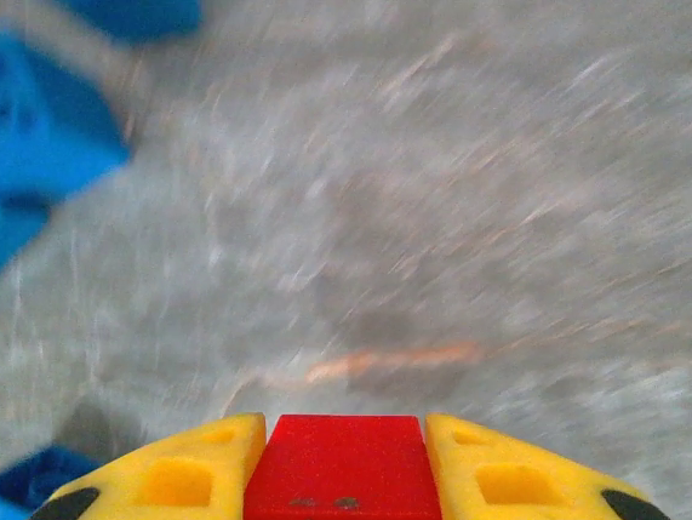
Q: What's the 3D distance pixel column 133, row 399 to pixel column 404, row 156? Use a full sentence.
A: The 3D distance between pixel column 133, row 399 and pixel column 404, row 156 comes to 120 mm.
Q: Compute the depth of pixel column 404, row 156 in camera coordinates. Use a full sentence.
A: The distance from the camera to pixel column 404, row 156 is 149 mm.
Q: What's the as-the-crow-flies distance from pixel column 250, row 78 to pixel column 227, row 336? Use a full sentence.
A: Between pixel column 250, row 78 and pixel column 227, row 336, the distance is 85 mm.
Q: Please report the distance between the lens and pixel column 250, row 78. Use a full sentence.
A: As far as I can tell, pixel column 250, row 78 is 155 mm from the camera.
Q: What is the true 3D distance from pixel column 163, row 367 to pixel column 87, row 398? Use a full sentence.
A: The real-world distance between pixel column 163, row 367 and pixel column 87, row 398 is approximately 29 mm.
